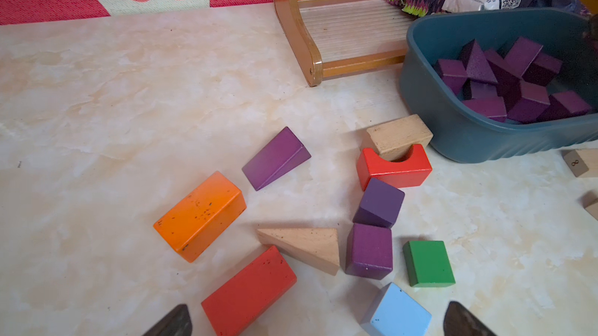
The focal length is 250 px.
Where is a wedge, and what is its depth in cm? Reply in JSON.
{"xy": [275, 157], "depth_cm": 23.2}
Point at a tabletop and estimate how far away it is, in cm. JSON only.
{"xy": [78, 108], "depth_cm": 26.8}
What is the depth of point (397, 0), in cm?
41.1
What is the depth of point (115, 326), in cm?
17.1
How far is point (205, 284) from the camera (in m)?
0.19
